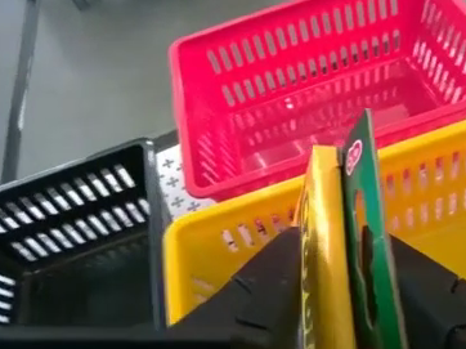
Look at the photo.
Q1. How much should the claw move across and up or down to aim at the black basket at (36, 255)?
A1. 6.4 inches left, 2.9 inches down.

